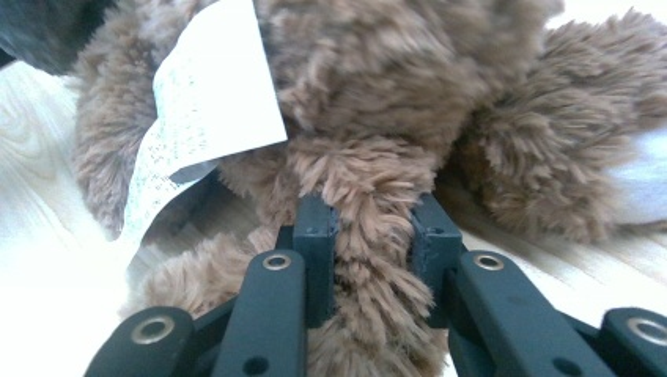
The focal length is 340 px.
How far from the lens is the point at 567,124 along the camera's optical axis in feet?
0.313

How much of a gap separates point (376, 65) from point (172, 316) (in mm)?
68

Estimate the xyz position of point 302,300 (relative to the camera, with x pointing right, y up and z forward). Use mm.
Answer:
(-5, -20, 60)

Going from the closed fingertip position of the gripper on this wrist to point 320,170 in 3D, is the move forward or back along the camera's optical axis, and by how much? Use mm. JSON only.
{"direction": "back", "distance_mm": 23}

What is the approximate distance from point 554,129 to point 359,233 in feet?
0.214

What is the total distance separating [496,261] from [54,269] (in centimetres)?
20.8

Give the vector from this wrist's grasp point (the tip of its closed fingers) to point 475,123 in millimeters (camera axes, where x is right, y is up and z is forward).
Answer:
(48, 32, 22)

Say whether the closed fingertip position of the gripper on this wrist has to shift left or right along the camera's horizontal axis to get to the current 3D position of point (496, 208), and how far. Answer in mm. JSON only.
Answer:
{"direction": "right", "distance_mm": 50}

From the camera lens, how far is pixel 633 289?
11.1 centimetres

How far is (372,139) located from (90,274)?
0.160 metres

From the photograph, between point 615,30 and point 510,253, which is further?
point 510,253

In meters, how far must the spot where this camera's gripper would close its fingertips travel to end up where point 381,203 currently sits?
0.027

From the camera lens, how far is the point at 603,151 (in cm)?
9.4

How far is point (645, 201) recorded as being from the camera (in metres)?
0.112

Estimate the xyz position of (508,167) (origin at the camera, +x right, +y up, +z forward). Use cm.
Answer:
(5.6, 0.7, 10.9)

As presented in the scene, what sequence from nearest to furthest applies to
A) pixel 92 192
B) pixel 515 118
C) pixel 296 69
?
pixel 296 69
pixel 515 118
pixel 92 192

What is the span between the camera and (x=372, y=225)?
0.267 feet

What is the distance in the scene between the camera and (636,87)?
0.091m

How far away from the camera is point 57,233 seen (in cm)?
19.2

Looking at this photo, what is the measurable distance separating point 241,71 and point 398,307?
6.9cm

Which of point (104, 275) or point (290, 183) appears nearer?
point (290, 183)

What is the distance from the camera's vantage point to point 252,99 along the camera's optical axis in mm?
87

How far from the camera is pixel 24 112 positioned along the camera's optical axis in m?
0.310

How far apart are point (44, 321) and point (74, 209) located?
71mm

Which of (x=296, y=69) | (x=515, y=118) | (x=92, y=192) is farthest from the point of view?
(x=92, y=192)

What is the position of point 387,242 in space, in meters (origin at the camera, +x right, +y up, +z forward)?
(0.013, -0.013, 0.080)

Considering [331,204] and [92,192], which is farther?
[92,192]
